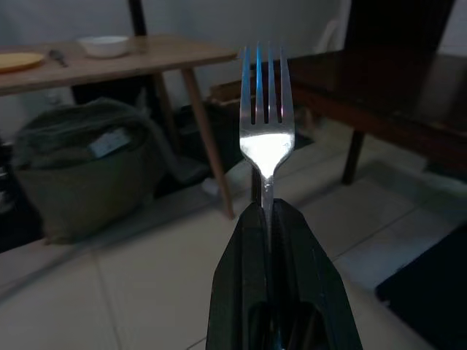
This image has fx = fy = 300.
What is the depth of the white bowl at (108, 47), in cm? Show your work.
True size ≈ 12.9 cm
Endpoints: (83, 47), (128, 47)
Size in pixels = 128 - 83 = 45 px
Distance = focal length · true size / size in pixels = 300 · 12.9 / 45 = 86.0 cm
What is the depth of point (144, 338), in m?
0.80
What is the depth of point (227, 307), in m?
0.07
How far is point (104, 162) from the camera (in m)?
0.96
